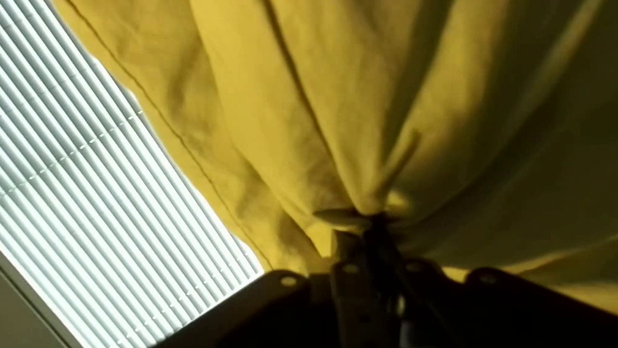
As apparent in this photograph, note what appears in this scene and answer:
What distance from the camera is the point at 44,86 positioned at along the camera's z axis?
1.498 m

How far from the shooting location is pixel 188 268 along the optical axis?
1.807 meters

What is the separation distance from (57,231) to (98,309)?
35.4cm

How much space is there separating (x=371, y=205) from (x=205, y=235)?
5.702 ft

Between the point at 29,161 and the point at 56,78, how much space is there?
12.27 inches

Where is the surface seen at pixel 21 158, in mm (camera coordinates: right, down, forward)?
(-1016, -55, 1527)

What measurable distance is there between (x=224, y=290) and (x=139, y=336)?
39.3cm

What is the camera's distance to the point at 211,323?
9.9 centimetres

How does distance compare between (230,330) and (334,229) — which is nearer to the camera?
(230,330)

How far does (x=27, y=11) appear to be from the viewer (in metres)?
1.445

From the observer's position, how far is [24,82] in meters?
1.485

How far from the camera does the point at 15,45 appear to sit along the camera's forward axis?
1453mm

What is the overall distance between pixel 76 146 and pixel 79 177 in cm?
11.6

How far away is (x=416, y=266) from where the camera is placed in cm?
12.8

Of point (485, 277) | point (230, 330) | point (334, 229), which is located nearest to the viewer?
point (230, 330)

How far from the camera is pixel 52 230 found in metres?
1.603

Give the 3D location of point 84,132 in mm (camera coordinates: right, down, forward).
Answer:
(-808, -150, 1567)

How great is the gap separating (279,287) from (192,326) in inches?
1.01

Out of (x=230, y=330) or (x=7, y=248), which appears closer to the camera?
(x=230, y=330)

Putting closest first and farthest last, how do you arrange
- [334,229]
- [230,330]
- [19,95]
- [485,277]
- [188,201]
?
1. [230,330]
2. [485,277]
3. [334,229]
4. [19,95]
5. [188,201]

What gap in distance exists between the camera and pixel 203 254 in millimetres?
1820

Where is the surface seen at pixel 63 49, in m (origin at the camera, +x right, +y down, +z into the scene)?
(-0.841, -0.428, 1.501)

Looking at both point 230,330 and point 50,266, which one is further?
point 50,266
